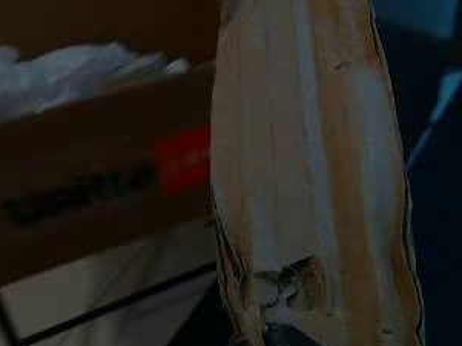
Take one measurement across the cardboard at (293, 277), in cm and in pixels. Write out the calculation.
Real size ≈ 3.7 cm
Endpoints: (222, 288), (413, 261)
Size in the image = √((413 − 222)² + (288 − 261)²) = 193 px
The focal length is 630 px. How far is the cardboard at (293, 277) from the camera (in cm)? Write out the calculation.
Depth = focal length × real size / size in the image = 630 × 3.7 / 193 = 12.1 cm
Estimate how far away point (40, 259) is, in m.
0.58
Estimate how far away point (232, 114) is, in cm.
13.7
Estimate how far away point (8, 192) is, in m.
0.53
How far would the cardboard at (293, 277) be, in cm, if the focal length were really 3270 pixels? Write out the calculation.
Depth = focal length × real size / size in the image = 3270 × 3.7 / 193 = 62.7 cm
